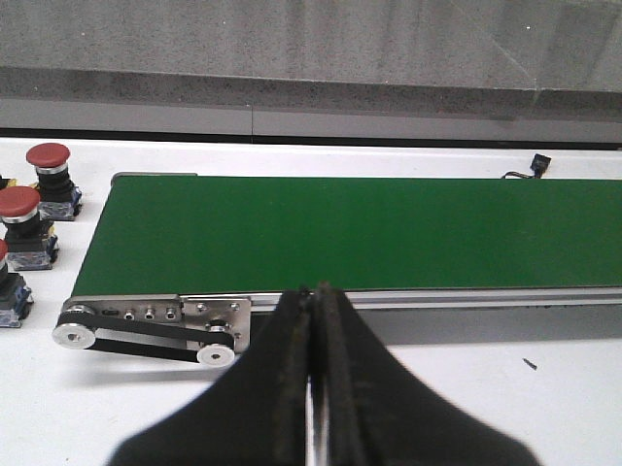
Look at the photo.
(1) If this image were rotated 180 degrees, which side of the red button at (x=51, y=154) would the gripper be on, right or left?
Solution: Left.
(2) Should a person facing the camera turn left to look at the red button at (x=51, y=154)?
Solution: No.
